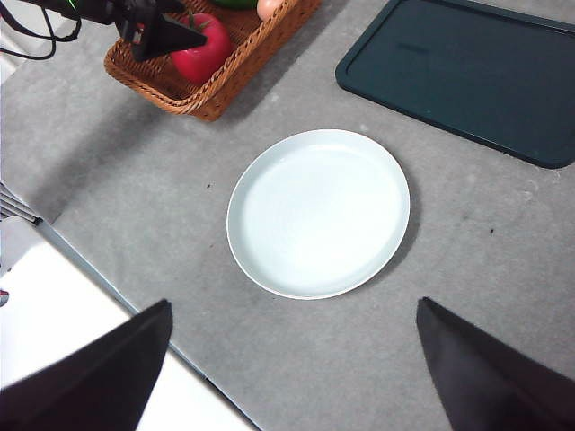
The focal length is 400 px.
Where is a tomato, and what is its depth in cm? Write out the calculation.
Position in the image: (201, 54)
Edge pixels: (176, 69), (220, 21)
Apparent span = sqrt((220 - 176)**2 + (69 - 21)**2) = 65 px
Physical span ~ 7.9 cm
Distance from the camera = focal length * physical span / apparent span = 400 * 7.9 / 65 = 48.6 cm
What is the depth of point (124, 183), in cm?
51.3
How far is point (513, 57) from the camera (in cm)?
42.2
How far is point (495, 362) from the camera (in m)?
0.08
